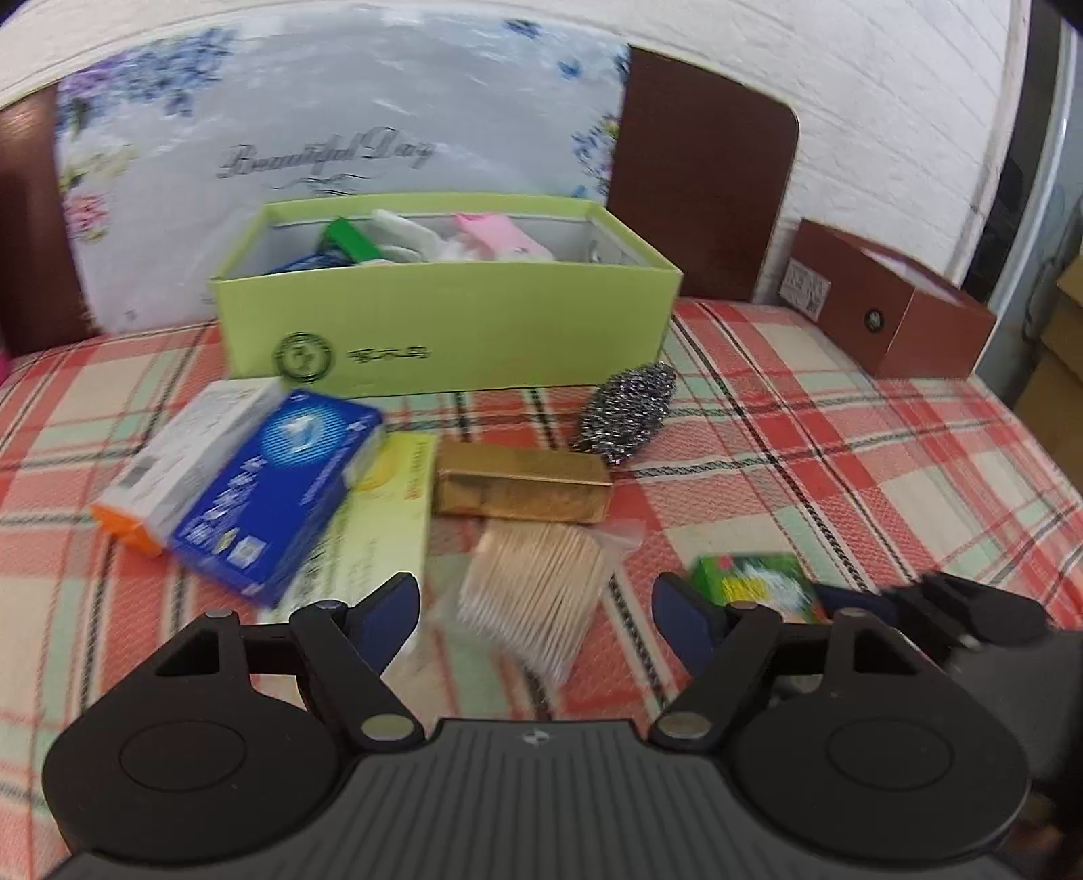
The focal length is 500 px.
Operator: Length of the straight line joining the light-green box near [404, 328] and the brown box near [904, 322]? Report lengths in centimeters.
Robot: approx. 45.4 centimeters
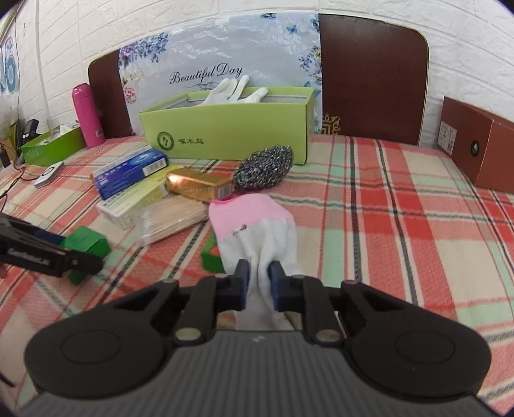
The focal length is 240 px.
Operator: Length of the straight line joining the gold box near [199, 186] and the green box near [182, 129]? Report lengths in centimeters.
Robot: approx. 14.0 centimeters
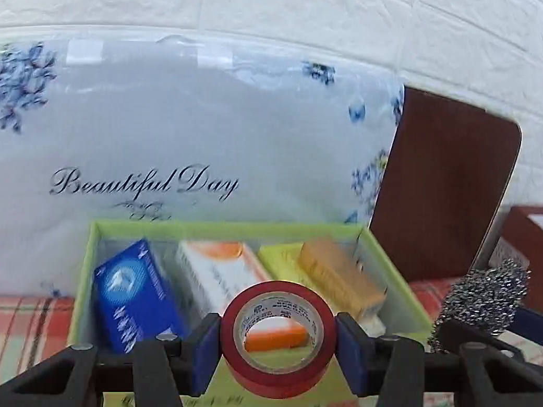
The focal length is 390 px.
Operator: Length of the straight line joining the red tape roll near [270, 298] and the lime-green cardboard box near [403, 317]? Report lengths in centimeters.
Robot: approx. 22.2 centimeters
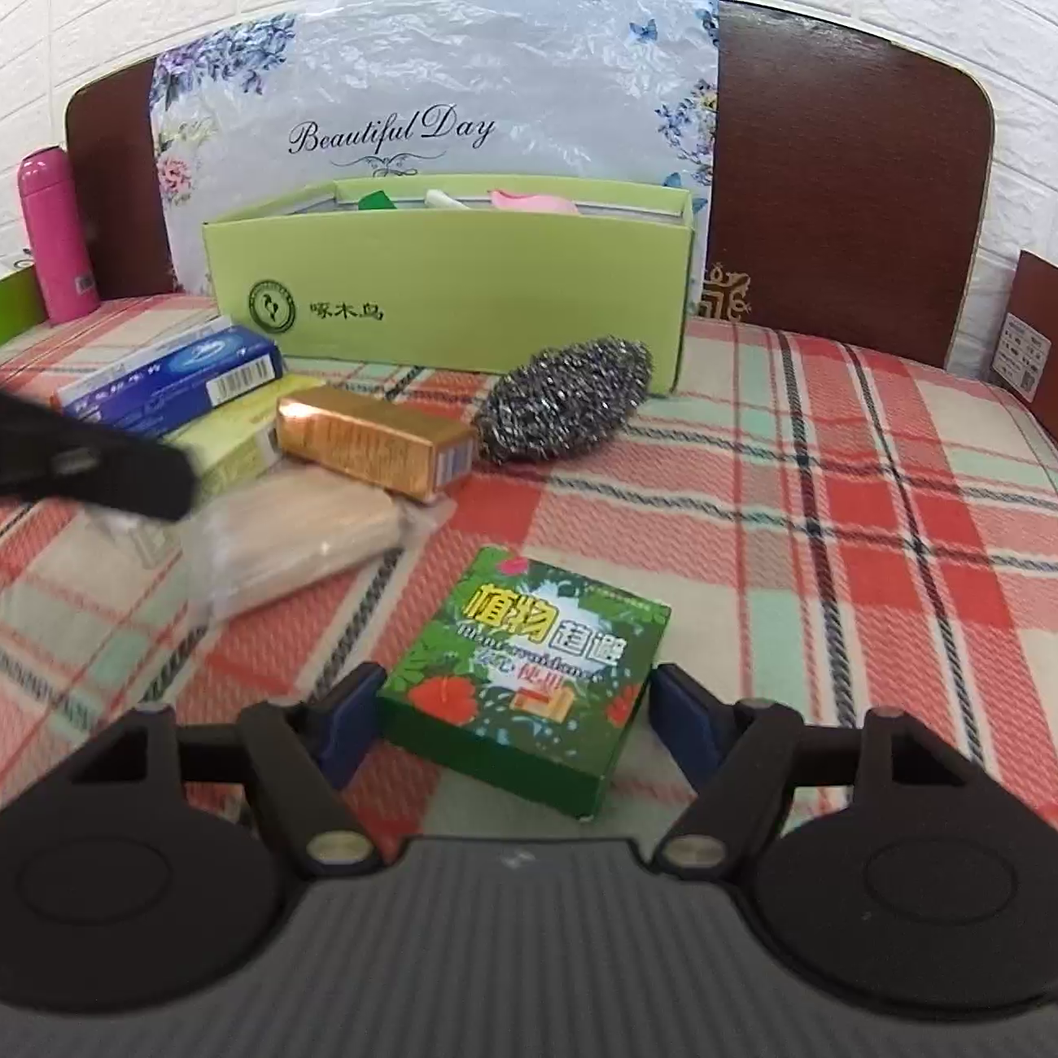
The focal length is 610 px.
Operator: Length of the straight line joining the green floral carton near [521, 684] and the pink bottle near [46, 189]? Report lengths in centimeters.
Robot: approx. 65.1 centimeters
